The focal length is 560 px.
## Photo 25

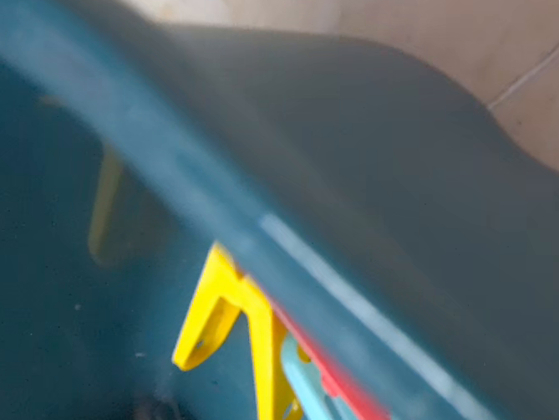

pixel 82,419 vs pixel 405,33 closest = Pixel 405,33.
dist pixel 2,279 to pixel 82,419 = 5.3 cm.
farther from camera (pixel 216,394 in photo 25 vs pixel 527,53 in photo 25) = Pixel 216,394 in photo 25.
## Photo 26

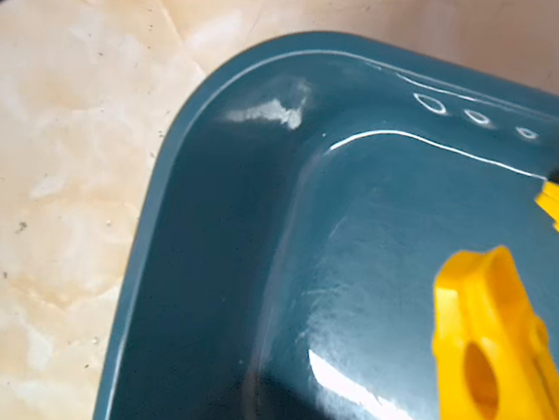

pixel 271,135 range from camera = 19.5 cm.
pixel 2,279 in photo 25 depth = 11.9 cm.
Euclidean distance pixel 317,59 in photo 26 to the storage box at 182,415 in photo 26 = 12.7 cm.
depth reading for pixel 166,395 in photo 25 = 16.2 cm.
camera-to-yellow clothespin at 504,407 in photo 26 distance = 7.3 cm.
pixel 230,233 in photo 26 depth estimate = 20.0 cm.
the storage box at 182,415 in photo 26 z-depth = 21.4 cm.
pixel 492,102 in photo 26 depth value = 13.1 cm.
